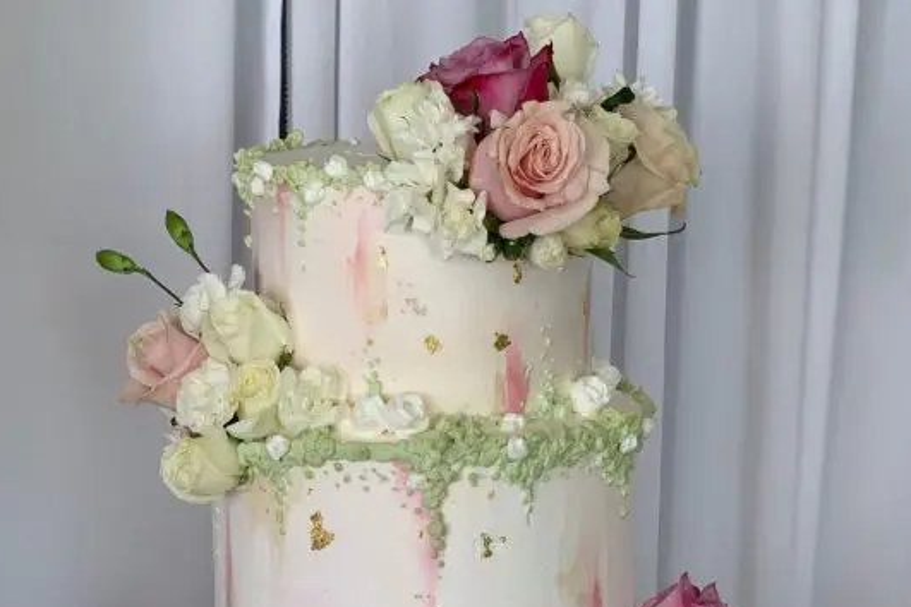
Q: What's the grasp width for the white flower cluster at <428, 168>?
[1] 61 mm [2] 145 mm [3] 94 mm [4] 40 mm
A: [4]
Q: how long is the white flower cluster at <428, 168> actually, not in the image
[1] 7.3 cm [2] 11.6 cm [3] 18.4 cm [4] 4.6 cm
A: [1]
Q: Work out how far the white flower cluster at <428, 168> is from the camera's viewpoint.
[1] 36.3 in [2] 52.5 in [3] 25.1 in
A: [1]
